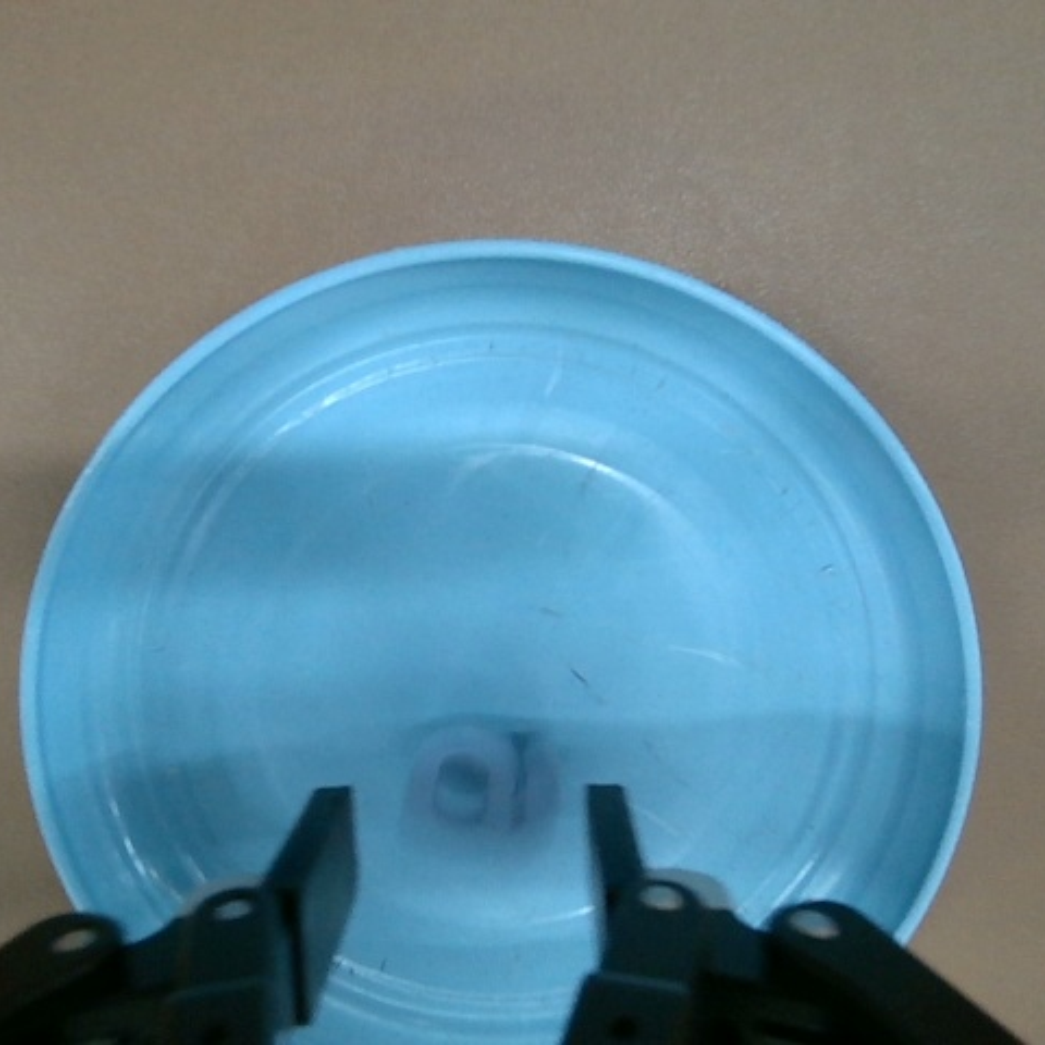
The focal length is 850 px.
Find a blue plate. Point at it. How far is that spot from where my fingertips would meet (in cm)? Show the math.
Where the fingertips would meet: pixel (467, 832), depth ≈ 16.4 cm
Blue plate: pixel (486, 527), depth ≈ 18.8 cm
Ahead = object depth − fingertip depth = 18.8 − 16.4 = 2.4 cm
Right of the fingertips ≈ 0.3 cm
Down from the fingertips ≈ -5.9 cm
Distance = √(ahead² + right² + down²) = √(2.4² + 0.3² + (-5.9)²) = 6.4 cm
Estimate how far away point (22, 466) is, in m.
0.188
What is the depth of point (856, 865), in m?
0.189
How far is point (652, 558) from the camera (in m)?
0.189
